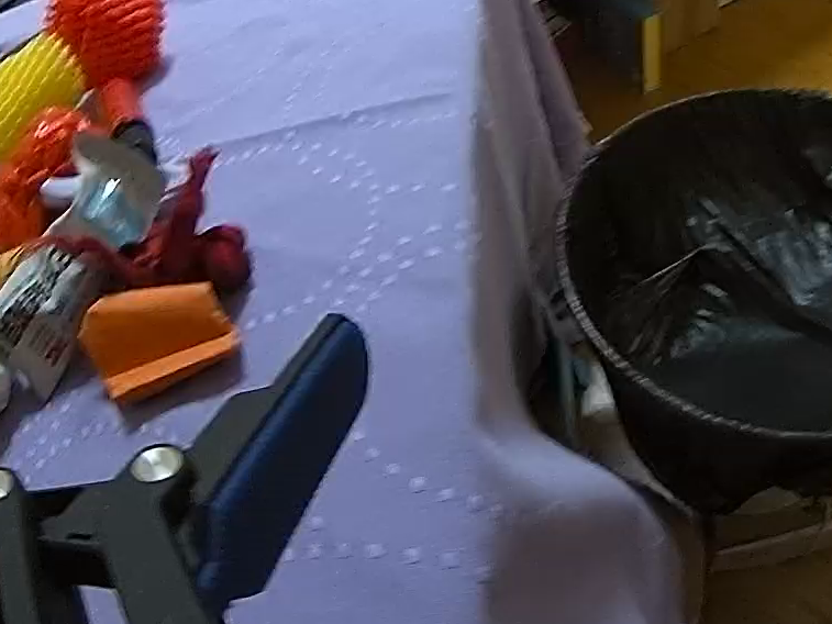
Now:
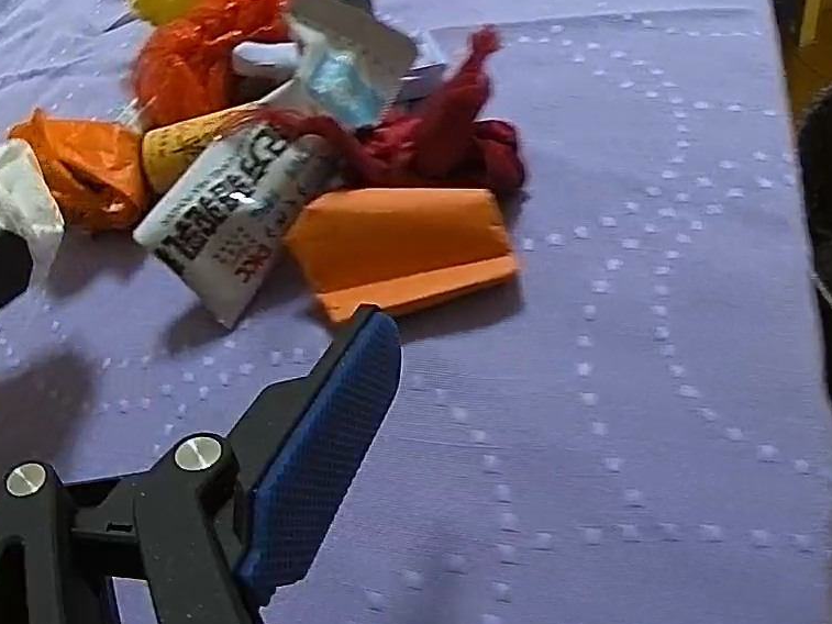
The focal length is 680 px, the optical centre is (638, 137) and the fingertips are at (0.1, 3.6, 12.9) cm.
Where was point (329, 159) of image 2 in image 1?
[101, 270]
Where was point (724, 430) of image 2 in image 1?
[385, 466]
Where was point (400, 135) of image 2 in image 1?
[156, 246]
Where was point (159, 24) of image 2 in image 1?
out of view
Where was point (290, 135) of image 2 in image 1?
[72, 252]
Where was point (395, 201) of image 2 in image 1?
[147, 299]
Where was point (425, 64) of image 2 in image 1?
[178, 183]
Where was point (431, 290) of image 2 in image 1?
[176, 367]
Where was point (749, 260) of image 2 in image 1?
[413, 322]
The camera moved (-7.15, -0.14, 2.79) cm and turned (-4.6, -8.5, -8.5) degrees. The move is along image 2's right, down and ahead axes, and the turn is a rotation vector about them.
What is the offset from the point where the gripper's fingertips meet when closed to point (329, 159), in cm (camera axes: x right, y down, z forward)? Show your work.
Same point in image 1: (101, 270)
Lens distortion: too large to triangulate
Estimated depth ≈ 17.0 cm
Right of the camera ≈ -8.3 cm
Down from the camera ≈ 0.6 cm
Offset = (right, down, depth) - fingertips = (-8.3, 0.6, 17.0) - (0.1, 3.6, 12.9) = (-8.4, -3.0, 4.1) cm
Between the fingers? no
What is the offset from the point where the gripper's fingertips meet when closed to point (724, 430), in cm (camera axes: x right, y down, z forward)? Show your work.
Same point in image 1: (385, 466)
Lens distortion: too large to triangulate
Estimated depth ≈ 13.9 cm
Right of the camera ≈ 1.9 cm
Down from the camera ≈ 6.4 cm
Offset = (right, down, depth) - fingertips = (1.9, 6.4, 13.9) - (0.1, 3.6, 12.9) = (1.8, 2.8, 1.0) cm
Between the fingers? no
